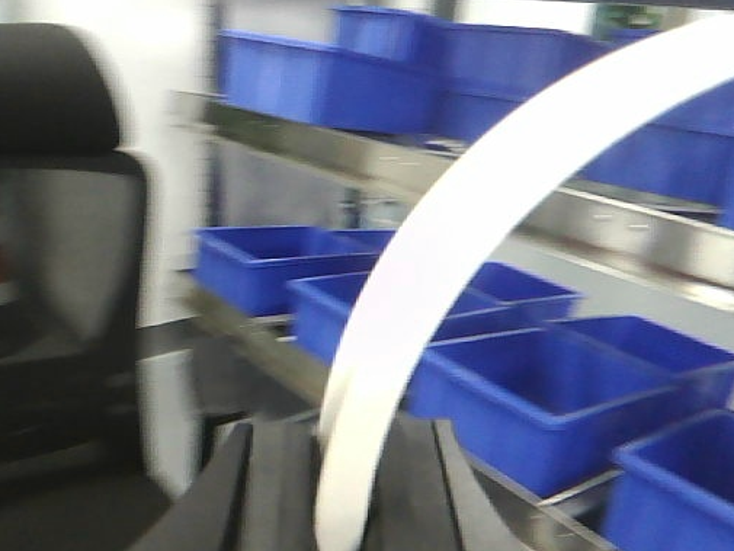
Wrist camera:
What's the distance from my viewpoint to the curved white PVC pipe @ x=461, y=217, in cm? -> 9.7 centimetres.
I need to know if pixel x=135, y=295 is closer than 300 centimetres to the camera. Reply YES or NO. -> YES.
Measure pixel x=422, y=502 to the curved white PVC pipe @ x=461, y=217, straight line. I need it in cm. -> 3.7 centimetres.
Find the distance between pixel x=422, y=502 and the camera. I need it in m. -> 0.091 metres.
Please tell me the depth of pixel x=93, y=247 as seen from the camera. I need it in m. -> 1.020 metres.
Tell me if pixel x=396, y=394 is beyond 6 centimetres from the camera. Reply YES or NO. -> YES.
